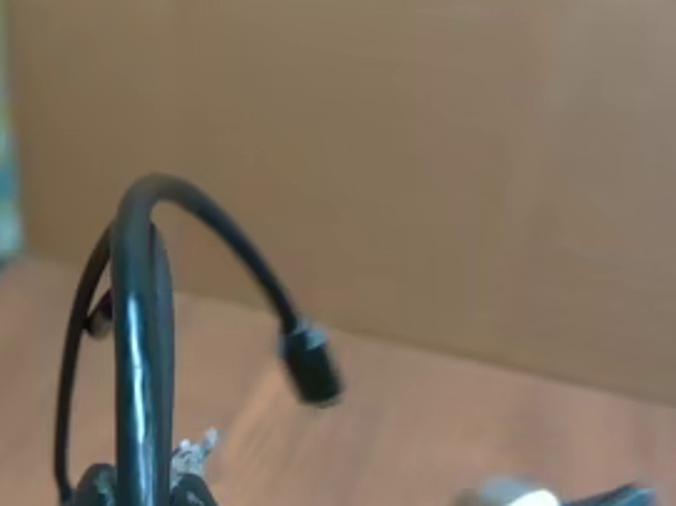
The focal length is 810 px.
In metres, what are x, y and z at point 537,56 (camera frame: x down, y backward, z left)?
(-0.180, -0.784, -0.175)

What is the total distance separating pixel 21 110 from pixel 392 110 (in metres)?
0.438

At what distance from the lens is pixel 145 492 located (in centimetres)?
7.9

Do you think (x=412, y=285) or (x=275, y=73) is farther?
(x=412, y=285)

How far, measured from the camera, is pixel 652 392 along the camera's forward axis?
3.128ft

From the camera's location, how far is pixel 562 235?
2.877 feet

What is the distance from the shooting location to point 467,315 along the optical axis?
0.947 m

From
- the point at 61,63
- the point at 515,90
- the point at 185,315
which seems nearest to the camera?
the point at 515,90

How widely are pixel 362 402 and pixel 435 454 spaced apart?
0.306ft

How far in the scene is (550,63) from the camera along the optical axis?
78.7cm

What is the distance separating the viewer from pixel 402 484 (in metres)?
0.801

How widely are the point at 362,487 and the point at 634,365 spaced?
1.103 ft

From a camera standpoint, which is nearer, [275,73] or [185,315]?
[275,73]

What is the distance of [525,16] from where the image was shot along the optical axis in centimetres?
76.7

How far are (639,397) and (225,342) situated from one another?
1.465 ft

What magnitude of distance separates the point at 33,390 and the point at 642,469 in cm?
61.1

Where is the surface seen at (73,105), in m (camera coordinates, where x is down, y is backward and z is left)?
(-0.171, -0.900, 0.306)

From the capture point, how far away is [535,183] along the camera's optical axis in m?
0.850

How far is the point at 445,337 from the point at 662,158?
29.5 centimetres

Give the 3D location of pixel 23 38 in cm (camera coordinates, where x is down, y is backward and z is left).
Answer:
(-24.5, -86.6, 35.5)

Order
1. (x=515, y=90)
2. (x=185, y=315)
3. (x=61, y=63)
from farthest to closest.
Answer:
(x=185, y=315) > (x=61, y=63) > (x=515, y=90)

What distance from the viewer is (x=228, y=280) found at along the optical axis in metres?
0.988

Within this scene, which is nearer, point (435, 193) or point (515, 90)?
point (515, 90)
